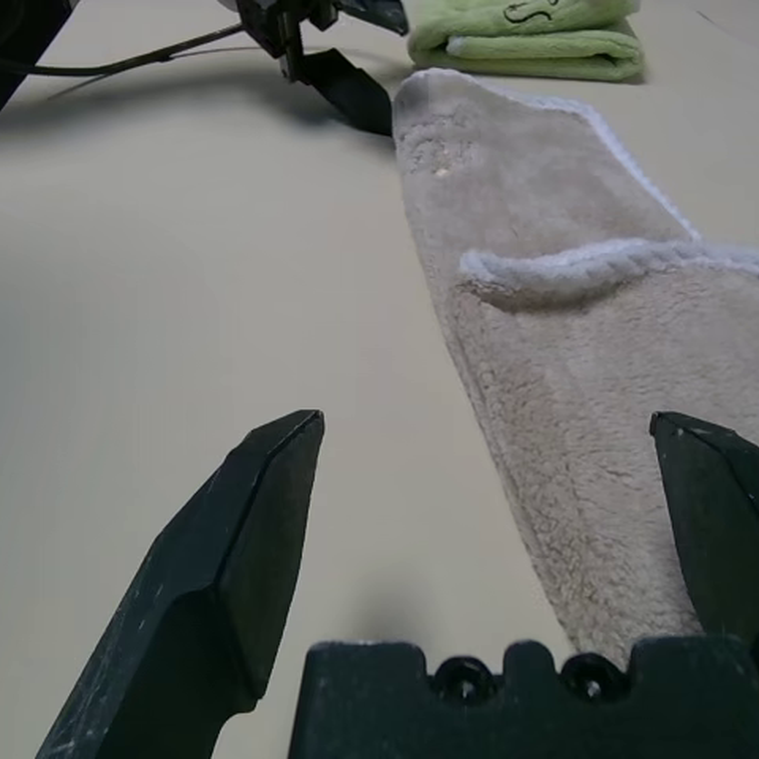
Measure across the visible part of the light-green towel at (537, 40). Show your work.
Real size ≈ 16.8 cm
Endpoints: (410, 40), (636, 40)
Apparent size = 636 - 410 = 226 px
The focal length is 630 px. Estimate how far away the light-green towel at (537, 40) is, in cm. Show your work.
Distance = focal length * real size / apparent size = 630 * 16.8 / 226 = 46.8 cm
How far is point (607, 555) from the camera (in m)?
0.167
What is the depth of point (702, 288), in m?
0.232
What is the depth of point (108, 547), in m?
0.162
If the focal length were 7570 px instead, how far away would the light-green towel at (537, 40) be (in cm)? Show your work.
Distance = focal length * real size / apparent size = 7570 * 16.8 / 226 = 562.7 cm
